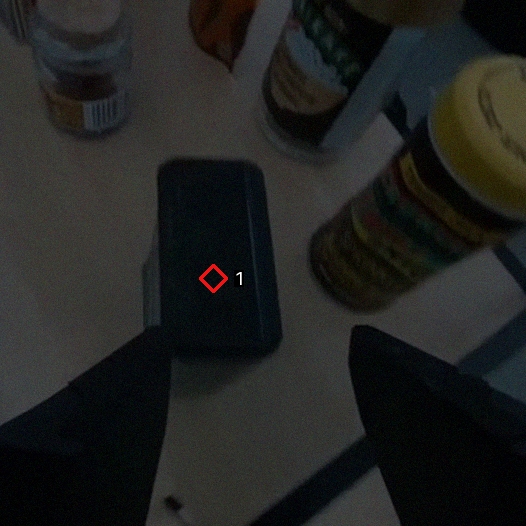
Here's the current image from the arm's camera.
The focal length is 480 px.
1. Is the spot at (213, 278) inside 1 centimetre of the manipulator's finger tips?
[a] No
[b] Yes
a
